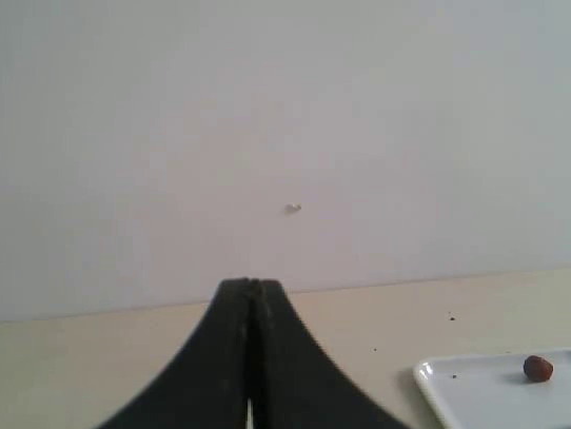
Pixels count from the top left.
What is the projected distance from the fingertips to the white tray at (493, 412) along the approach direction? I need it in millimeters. 261 mm.
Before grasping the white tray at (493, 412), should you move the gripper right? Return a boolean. True
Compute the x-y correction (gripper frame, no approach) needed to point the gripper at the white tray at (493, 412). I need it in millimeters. 215 mm to the right, 285 mm down.
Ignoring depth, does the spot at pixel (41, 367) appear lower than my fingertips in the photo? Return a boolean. True.
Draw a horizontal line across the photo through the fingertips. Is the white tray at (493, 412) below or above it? Below.
